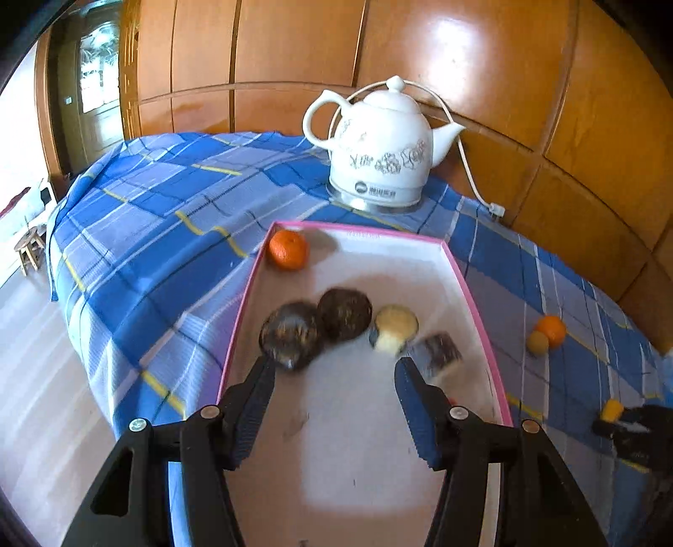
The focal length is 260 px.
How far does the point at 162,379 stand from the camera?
0.509 feet

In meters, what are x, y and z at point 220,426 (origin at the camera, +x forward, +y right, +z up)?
(0.069, -0.036, -0.042)

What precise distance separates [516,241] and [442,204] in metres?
0.15

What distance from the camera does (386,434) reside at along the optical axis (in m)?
0.15

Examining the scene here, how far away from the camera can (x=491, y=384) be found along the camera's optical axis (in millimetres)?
159

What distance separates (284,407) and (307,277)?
124mm

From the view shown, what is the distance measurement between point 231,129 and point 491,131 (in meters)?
0.69

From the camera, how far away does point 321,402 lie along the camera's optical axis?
0.16 m

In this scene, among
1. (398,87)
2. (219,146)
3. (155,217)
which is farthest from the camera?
(219,146)

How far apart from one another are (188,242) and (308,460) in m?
0.26

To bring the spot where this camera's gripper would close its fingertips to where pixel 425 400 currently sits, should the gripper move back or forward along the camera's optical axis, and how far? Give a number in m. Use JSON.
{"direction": "back", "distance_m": 0.049}

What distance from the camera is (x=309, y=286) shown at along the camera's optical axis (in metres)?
0.23

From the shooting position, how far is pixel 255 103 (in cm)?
52.8

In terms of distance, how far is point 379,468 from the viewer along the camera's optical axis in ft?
0.44

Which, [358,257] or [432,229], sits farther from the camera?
[432,229]

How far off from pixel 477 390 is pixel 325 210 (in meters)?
0.28

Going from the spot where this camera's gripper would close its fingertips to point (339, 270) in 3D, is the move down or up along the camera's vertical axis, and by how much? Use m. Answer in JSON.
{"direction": "up", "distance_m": 0.057}

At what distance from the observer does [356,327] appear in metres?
0.19

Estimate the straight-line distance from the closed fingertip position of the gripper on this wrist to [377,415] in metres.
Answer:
0.06

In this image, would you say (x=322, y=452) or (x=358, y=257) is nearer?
(x=322, y=452)

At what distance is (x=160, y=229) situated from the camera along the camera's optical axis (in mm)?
254

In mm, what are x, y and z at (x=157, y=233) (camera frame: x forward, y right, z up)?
(250, -211, 71)

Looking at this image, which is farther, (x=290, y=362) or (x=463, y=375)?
(x=463, y=375)

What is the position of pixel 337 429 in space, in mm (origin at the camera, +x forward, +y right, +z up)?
(151, 2, -88)

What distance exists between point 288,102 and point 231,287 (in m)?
0.54

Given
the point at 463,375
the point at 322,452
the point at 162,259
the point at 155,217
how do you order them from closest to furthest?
the point at 322,452 < the point at 463,375 < the point at 162,259 < the point at 155,217

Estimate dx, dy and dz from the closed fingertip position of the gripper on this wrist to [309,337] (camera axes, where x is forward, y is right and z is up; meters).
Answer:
(0.034, -0.016, 0.006)
